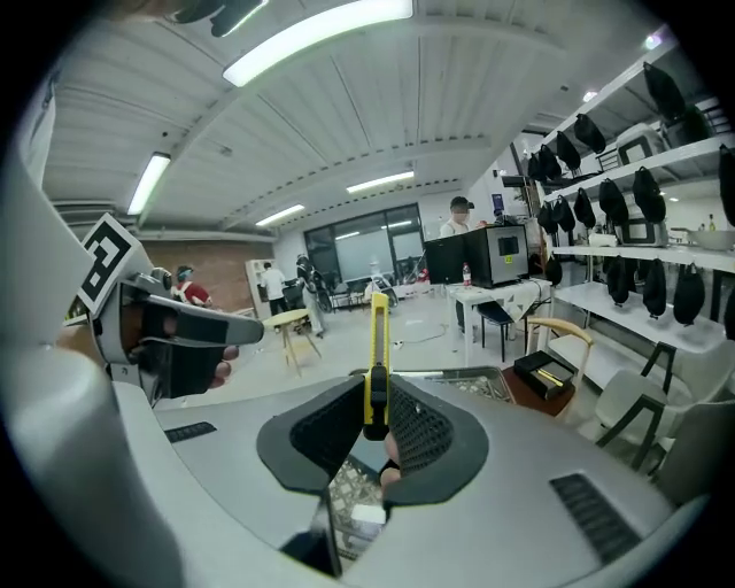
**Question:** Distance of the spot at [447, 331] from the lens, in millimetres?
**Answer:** Approximately 2288 millimetres.

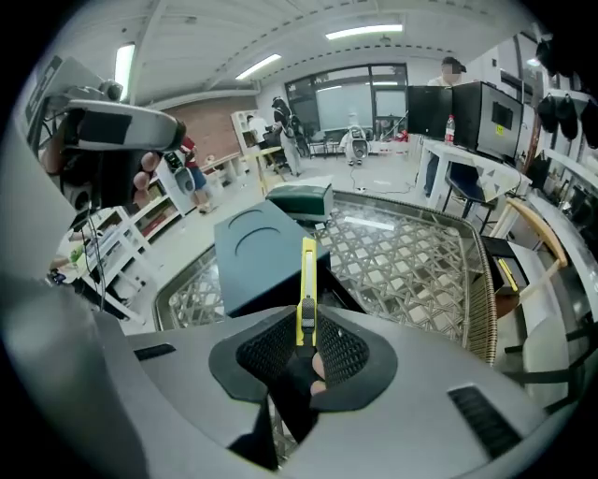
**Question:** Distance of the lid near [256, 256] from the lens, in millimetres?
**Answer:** Approximately 199 millimetres.

